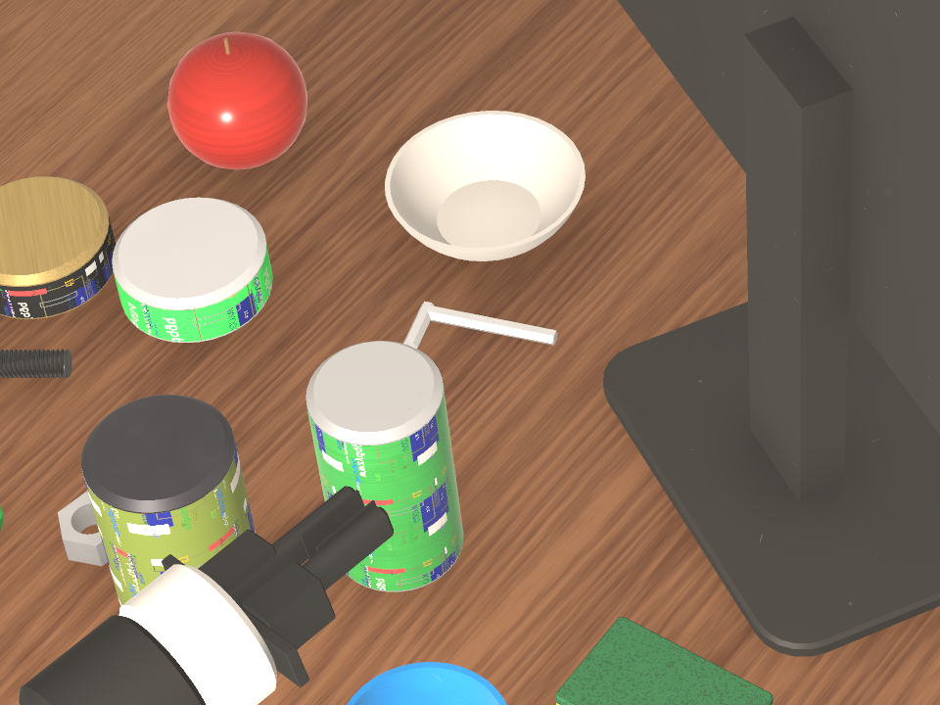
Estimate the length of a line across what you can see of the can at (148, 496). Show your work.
True span ≈ 7.2 cm
Opposite edges: (94, 512), (241, 470)
Span in the image = √((241 - 94)² + (512 - 470)²) = 153 px
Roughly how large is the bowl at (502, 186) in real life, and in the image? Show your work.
True span ≈ 11.0 cm
Opposite edges: (385, 186), (583, 186)
Span in the image = 583 - 385 = 198 px
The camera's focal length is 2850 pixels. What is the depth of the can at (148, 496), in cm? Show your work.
Depth = focal length · true span / span in the image = 2850 · 7.2 / 153 = 134.1 cm
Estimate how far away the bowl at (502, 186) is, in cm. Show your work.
Depth = focal length · true span / span in the image = 2850 · 11.0 / 198 = 158.3 cm
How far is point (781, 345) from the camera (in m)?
1.370
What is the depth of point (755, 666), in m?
1.377
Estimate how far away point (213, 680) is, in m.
1.232
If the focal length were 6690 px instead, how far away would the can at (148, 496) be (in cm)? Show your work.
Depth = focal length · true span / span in the image = 6690 · 7.2 / 153 = 314.8 cm
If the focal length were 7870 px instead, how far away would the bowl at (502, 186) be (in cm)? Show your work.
Depth = focal length · true span / span in the image = 7870 · 11.0 / 198 = 437.2 cm
